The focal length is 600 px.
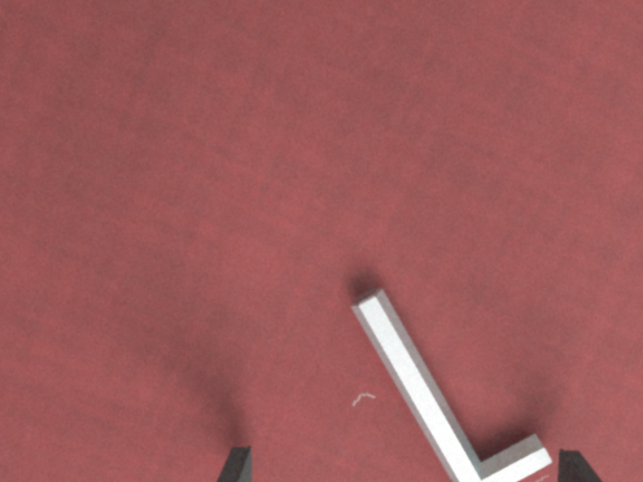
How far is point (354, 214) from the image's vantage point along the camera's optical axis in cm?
12.0

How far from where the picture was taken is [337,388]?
0.413 feet

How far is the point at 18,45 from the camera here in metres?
0.12

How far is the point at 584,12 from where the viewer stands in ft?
0.37

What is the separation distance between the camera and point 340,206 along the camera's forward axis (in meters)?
0.12

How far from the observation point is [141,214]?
0.396ft

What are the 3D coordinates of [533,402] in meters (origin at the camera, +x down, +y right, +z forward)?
(0.035, 0.046, 0.126)

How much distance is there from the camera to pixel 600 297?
0.400 ft

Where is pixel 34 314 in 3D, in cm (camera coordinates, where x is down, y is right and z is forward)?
(1.5, -5.8, 12.4)

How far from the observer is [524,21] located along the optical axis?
0.373 feet

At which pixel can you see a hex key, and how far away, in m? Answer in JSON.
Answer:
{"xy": [438, 411], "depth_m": 0.120}
